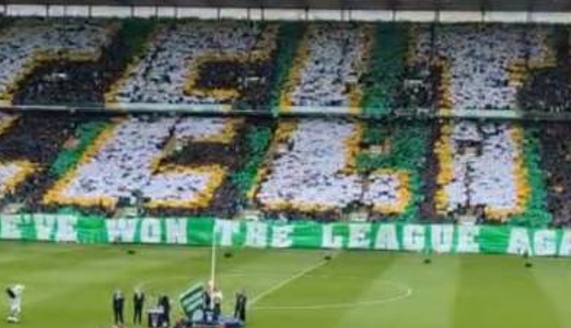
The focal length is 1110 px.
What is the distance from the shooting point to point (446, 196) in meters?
62.0

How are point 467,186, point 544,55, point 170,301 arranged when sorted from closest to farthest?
point 170,301, point 467,186, point 544,55

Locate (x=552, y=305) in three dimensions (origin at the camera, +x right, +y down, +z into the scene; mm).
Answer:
(9044, 4802, 37285)

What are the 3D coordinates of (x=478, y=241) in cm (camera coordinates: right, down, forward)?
(1002, 404, 5728)

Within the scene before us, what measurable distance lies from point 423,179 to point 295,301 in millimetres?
28320

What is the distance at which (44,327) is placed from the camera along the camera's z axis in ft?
103

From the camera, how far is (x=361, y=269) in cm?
4811

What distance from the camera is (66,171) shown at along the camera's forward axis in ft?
220

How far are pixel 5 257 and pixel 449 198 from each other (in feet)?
80.2

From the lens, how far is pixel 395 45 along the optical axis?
77593 millimetres

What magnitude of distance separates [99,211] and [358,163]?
15318 mm

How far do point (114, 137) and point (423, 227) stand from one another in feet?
75.0

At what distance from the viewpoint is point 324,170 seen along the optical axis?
65.7 m

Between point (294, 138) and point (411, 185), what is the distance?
9627 millimetres

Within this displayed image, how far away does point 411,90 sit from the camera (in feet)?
236

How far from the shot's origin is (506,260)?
5359 centimetres

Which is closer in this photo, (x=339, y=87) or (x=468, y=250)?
(x=468, y=250)

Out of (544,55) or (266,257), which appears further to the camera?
(544,55)

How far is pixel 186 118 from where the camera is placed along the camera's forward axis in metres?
73.1

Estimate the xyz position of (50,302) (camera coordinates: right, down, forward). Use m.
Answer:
(-7.48, 4.41, 36.21)

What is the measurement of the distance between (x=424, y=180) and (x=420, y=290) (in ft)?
78.7

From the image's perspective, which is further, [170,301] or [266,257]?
[266,257]

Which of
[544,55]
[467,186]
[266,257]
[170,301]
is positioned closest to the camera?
[170,301]
